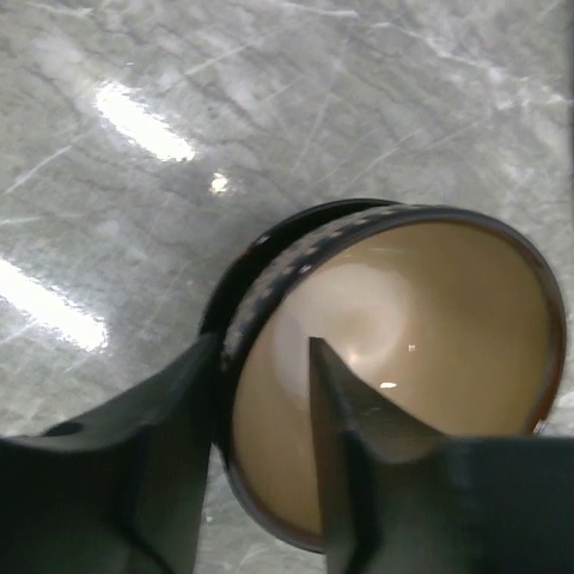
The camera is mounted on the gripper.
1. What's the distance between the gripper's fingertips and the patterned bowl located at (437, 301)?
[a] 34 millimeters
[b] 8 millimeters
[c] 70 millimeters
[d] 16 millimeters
[c] 70 millimeters
